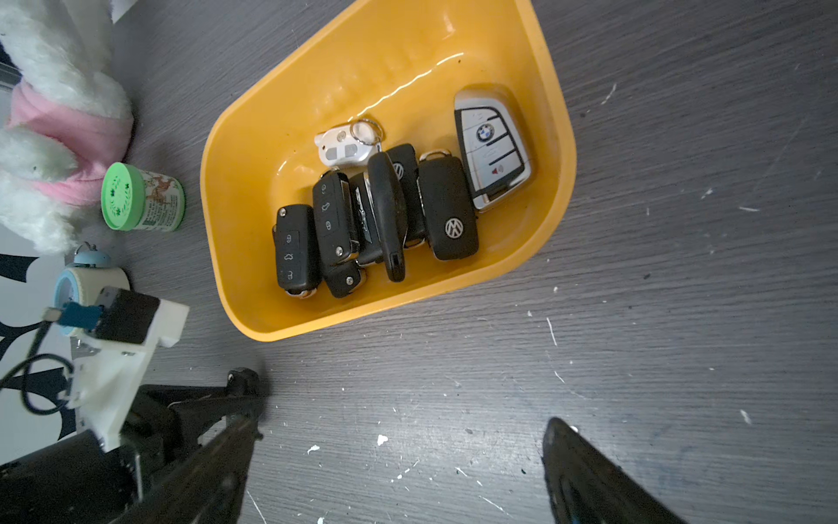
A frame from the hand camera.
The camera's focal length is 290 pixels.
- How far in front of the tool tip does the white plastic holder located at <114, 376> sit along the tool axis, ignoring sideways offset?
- 7.5 centimetres
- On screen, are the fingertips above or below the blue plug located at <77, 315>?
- below
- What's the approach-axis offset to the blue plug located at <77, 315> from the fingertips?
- 8.5 centimetres
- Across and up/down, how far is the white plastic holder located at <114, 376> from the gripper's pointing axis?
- left by 19.1 centimetres / down by 5.8 centimetres
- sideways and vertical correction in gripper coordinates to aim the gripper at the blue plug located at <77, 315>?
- left by 20.5 centimetres / down by 2.0 centimetres
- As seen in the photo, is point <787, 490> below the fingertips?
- yes
